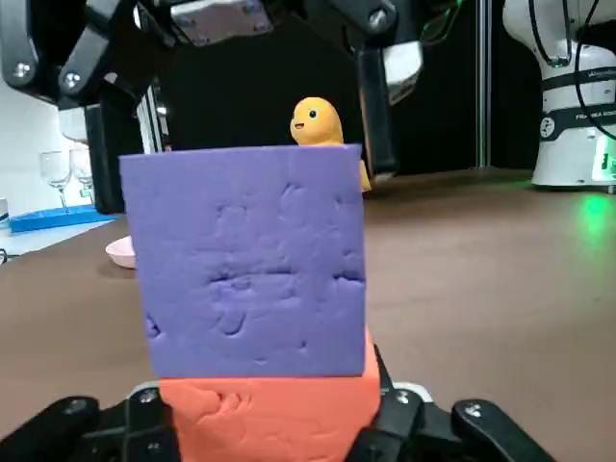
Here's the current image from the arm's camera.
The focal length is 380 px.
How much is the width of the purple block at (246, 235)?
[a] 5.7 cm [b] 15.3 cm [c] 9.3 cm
[a] 5.7 cm
